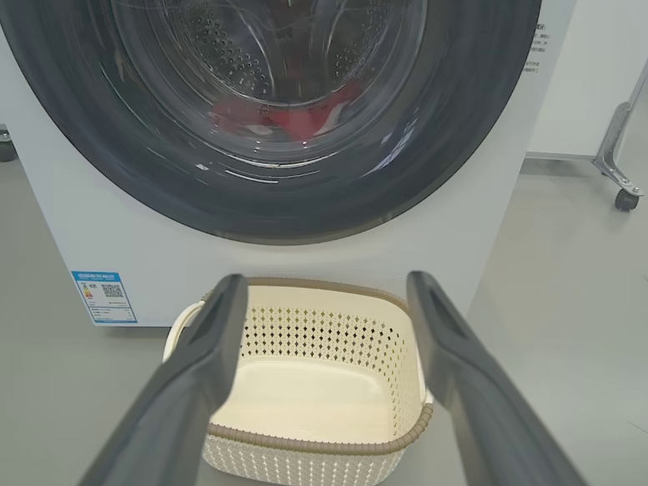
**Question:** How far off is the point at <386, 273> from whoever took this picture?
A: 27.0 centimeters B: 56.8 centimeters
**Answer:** B

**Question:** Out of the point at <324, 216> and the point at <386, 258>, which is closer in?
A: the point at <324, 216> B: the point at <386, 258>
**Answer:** A

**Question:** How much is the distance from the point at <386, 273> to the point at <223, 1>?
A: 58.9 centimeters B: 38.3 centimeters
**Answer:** B

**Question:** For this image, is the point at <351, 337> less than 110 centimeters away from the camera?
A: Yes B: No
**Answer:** A

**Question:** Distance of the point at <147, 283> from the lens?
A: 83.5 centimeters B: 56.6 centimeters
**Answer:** B

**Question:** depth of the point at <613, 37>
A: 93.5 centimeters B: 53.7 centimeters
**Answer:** A

